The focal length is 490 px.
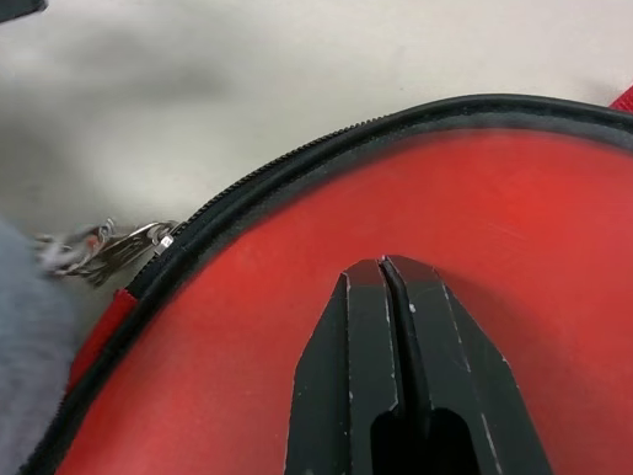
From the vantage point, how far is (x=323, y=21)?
180mm

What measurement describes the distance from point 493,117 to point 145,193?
4.04 inches

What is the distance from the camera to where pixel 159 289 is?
0.362 ft

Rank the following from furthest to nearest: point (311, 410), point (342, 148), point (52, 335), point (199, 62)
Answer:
point (199, 62)
point (342, 148)
point (52, 335)
point (311, 410)

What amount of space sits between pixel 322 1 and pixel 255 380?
15.0 cm

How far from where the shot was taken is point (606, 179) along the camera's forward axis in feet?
0.37

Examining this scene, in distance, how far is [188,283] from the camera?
11.1 cm

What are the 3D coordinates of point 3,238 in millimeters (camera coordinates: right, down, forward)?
(-58, 0, 90)

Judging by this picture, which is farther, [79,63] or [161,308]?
[79,63]

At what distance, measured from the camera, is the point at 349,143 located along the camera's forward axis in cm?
12.5

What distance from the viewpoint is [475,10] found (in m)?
0.17

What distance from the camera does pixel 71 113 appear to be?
17.3 cm

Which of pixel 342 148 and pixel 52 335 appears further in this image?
pixel 342 148

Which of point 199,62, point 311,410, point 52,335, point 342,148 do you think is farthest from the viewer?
point 199,62

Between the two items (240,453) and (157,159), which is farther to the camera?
(157,159)

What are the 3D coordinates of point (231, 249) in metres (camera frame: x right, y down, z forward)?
(-0.020, 0.003, 0.114)

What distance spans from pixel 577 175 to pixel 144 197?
0.389ft

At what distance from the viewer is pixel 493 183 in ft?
0.38

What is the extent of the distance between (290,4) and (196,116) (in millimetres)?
64

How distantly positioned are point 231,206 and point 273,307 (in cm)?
2.7

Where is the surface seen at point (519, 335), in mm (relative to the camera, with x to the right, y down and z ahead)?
(41, 20, 97)

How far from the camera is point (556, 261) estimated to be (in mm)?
104

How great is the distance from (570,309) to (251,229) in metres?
0.07
